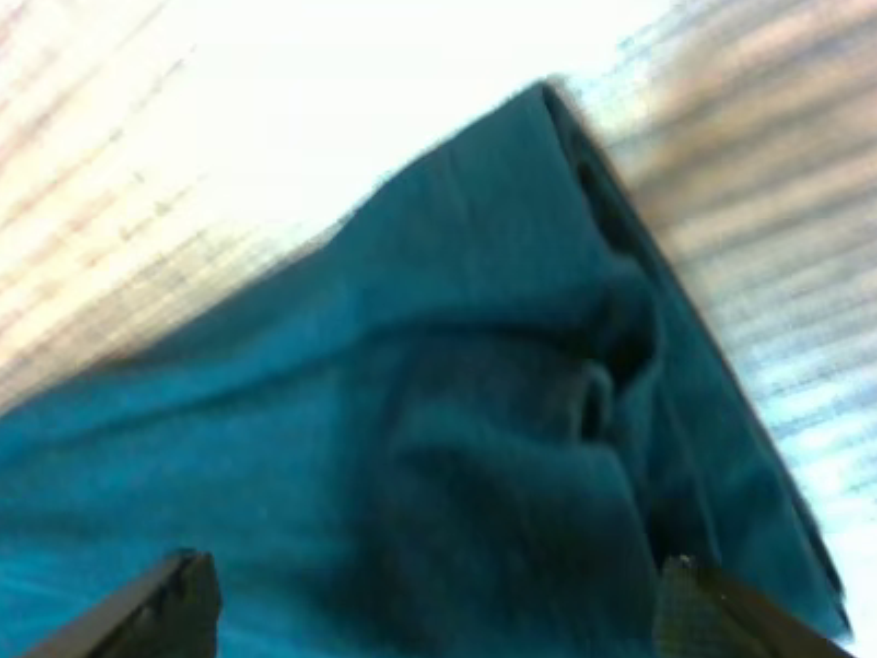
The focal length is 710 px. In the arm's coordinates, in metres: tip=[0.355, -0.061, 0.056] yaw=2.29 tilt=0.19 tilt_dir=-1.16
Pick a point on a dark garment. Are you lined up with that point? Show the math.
Dark garment: pixel (438, 431)
Where the gripper would land: (484, 404)
Offset right in the picture: about -0.010 m
Offset up in the picture: about -0.007 m
Picture right, in the arm's axes = (cos(yaw), sin(yaw)) = (cos(2.29), sin(2.29)) = (-0.659, 0.752)
Picture up, in the arm's axes = (-sin(yaw), cos(yaw)) = (-0.752, -0.659)
Move = offset right * picture right + offset up * picture up = -0.010 * (-0.659, 0.752) + (-0.007) * (-0.752, -0.659) = (0.012, -0.003) m
Goal = tip + move = (0.355, -0.061) + (0.012, -0.003) = (0.367, -0.064) m
Length of the move = sqrt(0.012^2 + (-0.003)^2) = 0.012 m
Lined up (within 0.02 m)? 0.012 < 0.02, so yes
